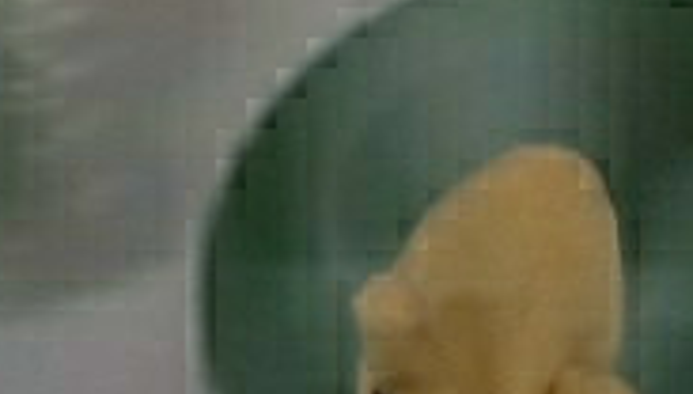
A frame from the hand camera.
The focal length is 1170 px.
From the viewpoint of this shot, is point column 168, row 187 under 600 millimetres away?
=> Yes.
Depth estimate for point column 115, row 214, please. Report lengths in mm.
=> 279 millimetres.
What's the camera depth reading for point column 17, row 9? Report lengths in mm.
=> 281 millimetres.
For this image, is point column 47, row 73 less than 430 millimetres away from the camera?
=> Yes.
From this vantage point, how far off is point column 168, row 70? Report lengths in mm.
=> 284 millimetres.
